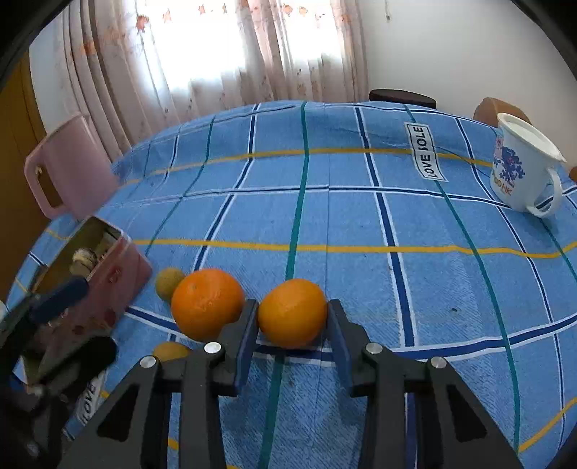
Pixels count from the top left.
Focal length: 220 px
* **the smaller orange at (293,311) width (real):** 1.5 in
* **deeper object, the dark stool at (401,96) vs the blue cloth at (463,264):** the dark stool
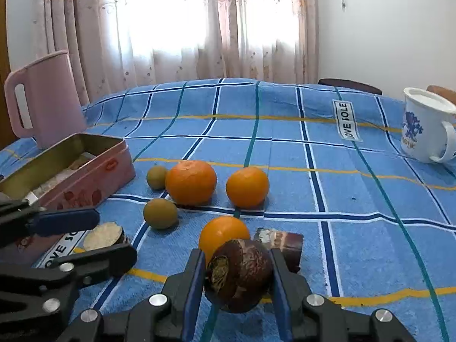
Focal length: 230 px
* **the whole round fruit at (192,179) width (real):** 1.9 in
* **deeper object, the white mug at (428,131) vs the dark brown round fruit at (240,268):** the white mug
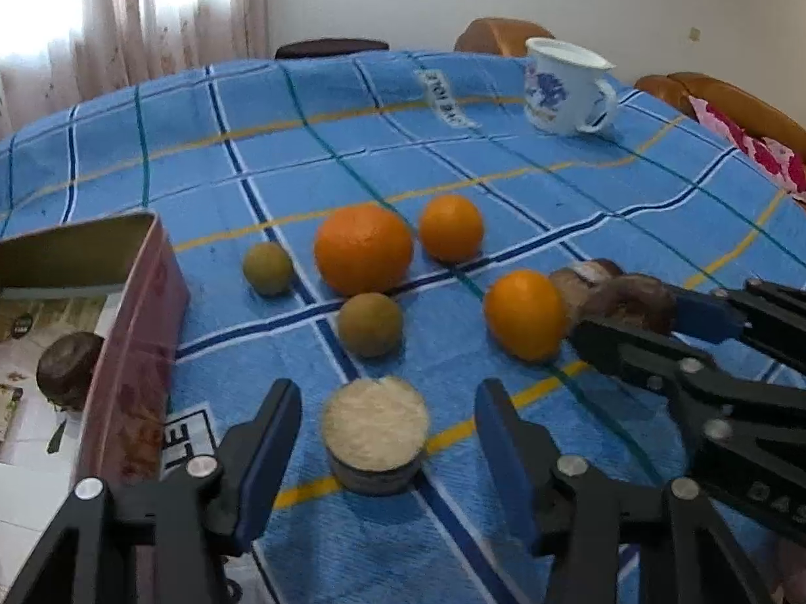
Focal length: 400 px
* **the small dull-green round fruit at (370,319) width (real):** 1.0 in
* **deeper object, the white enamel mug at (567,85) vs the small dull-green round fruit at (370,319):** the white enamel mug
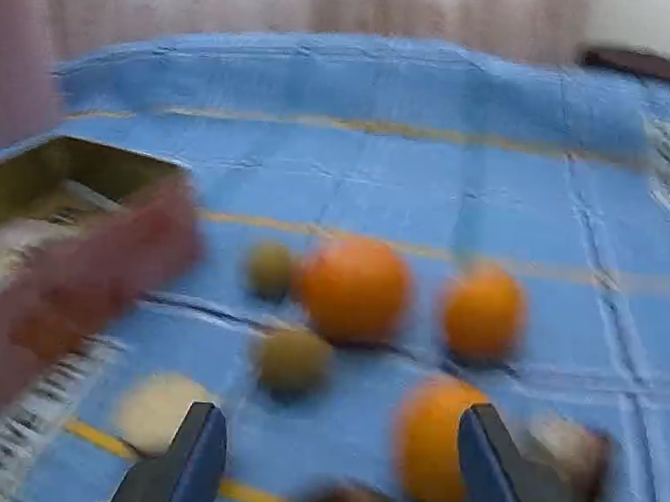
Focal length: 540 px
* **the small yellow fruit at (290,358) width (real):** 1.1 in
